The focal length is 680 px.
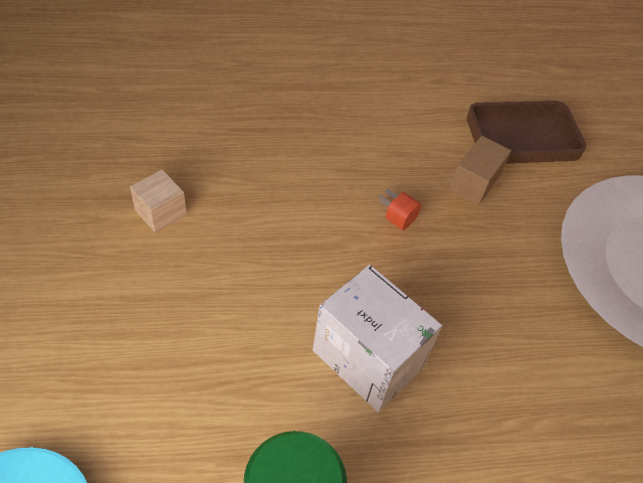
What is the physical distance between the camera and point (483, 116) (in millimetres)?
879

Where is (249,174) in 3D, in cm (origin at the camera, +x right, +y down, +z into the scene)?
(-8.4, -7.8, 79.0)

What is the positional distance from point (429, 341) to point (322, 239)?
7.79 inches

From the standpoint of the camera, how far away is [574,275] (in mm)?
723

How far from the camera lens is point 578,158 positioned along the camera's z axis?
0.846 meters

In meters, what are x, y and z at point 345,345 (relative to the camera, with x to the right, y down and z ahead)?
(0.021, 0.092, 0.600)

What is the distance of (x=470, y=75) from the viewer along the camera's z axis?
3.051 ft

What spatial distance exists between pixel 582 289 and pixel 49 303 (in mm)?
545

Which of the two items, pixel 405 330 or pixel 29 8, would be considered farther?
pixel 29 8

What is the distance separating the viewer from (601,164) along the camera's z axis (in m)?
0.848

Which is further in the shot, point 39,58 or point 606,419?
point 39,58

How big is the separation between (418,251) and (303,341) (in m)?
0.171

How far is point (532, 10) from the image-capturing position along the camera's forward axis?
3.394 ft

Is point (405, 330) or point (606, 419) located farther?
point (606, 419)

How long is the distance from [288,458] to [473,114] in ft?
1.756

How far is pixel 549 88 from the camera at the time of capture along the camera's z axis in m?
0.928

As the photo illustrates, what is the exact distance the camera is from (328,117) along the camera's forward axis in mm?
858
